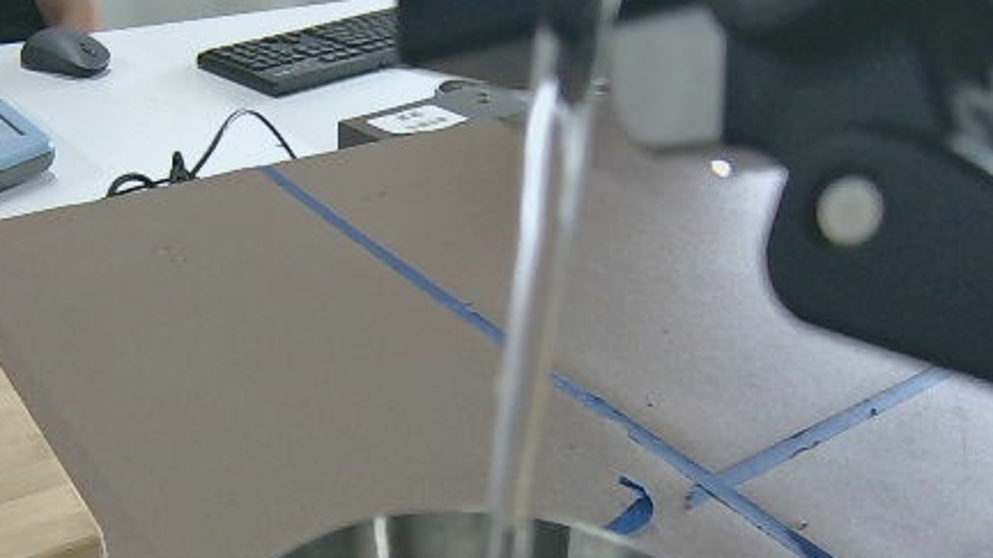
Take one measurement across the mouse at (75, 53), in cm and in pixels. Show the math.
Actual span ≈ 9.3 cm
Endpoints: (24, 44), (108, 59)
Span in the image = √((108 - 24)² + (59 - 44)²) = 85 px
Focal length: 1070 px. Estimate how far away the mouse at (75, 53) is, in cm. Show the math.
Distance from the camera = focal length · actual span / span in the image = 1070 · 9.3 / 85 = 117.1 cm
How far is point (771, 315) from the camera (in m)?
0.586
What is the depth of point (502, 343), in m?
0.551
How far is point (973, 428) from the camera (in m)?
0.502
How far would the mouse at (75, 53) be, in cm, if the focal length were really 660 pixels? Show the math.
Distance from the camera = focal length · actual span / span in the image = 660 · 9.3 / 85 = 72.2 cm
